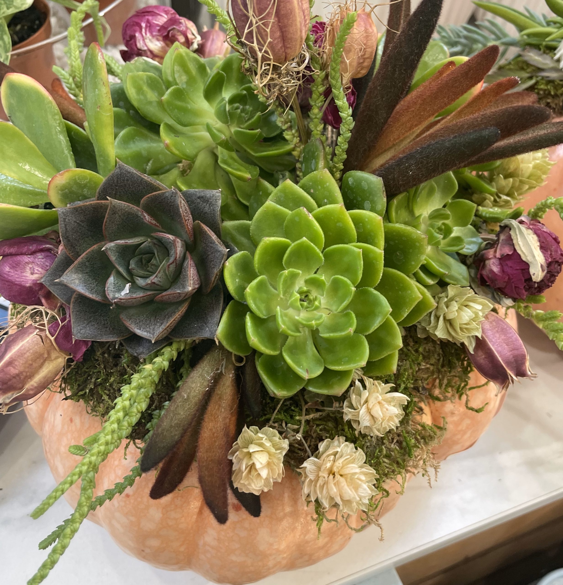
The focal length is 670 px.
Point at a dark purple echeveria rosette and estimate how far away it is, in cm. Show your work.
Pixel: (140, 262)
Edges: (109, 340), (172, 189)
Size in the image = √((172 − 109)² + (340 − 189)²) = 164 px
Physical size ≈ 7.7 cm
Depth = focal length × physical size / size in the image = 670 × 7.7 / 164 = 31.5 cm
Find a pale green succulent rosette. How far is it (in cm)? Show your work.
Pixel: (317, 290)
Edges: (292, 183), (339, 394)
Size in the image = √((339 − 292)² + (394 − 183)²) = 216 px
Physical size ≈ 10.4 cm
Depth = focal length × physical size / size in the image = 670 × 10.4 / 216 = 32.3 cm
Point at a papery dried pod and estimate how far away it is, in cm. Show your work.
Pixel: (353, 42)
Edges: (349, 2), (356, 77)
Size in the image = √((356 − 349)² + (77 − 2)²) = 75 px
Physical size ≈ 3.7 cm
Depth = focal length × physical size / size in the image = 670 × 3.7 / 75 = 33.1 cm
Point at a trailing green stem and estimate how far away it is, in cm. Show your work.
Pixel: (119, 420)
Edges: (38, 516), (179, 341)
Size in the image = √((179 − 38)² + (516 − 341)²) = 225 px
Physical size ≈ 9.6 cm
Depth = focal length × physical size / size in the image = 670 × 9.6 / 225 = 28.6 cm
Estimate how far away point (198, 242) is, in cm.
31.6
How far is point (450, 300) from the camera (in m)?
0.359
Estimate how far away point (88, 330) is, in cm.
31.1
